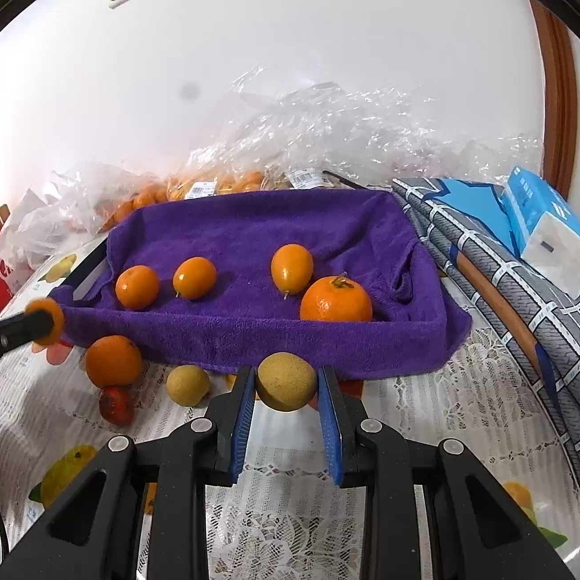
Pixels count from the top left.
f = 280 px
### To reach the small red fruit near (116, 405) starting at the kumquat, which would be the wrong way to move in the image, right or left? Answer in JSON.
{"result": "right"}

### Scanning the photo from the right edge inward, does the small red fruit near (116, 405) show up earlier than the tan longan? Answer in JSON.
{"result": "no"}

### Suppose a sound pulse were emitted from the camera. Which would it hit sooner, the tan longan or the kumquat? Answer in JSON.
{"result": "the tan longan"}

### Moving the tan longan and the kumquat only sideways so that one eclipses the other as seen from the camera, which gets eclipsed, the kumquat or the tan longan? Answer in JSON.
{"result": "the kumquat"}

